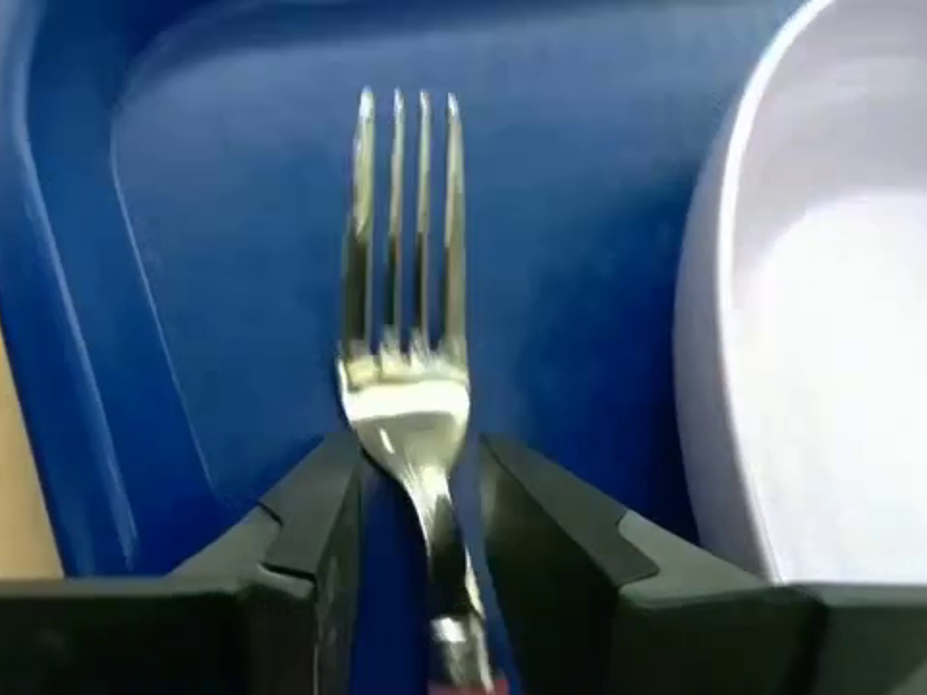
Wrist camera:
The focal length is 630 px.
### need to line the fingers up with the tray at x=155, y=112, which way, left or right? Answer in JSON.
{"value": "left"}

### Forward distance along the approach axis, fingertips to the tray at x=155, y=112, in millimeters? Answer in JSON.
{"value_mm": 31}

